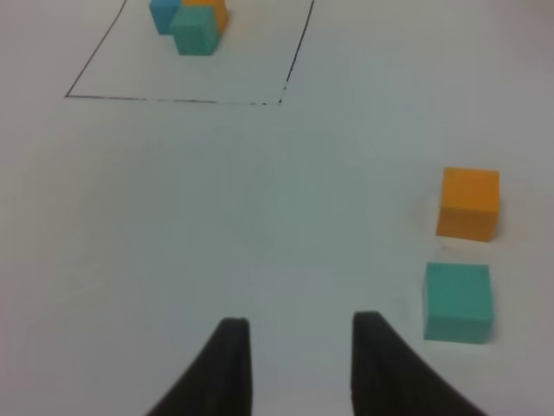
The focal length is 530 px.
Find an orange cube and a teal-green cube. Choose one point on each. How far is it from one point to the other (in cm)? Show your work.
Orange cube: at (469, 202), depth: about 38.9 cm
Teal-green cube: at (458, 302), depth: about 34.5 cm
Offset across the image: about 6.9 cm
Depth offset = 38.9 - 34.5 = 4.4 cm
Total distance = sqrt(offset across the image^2 + depth offset^2) = sqrt(6.9^2 + 4.4^2) = 8.2 cm
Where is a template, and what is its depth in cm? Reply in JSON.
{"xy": [283, 81], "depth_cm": 55.9}
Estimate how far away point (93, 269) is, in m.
0.432
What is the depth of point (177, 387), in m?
0.088
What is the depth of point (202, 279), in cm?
41.5
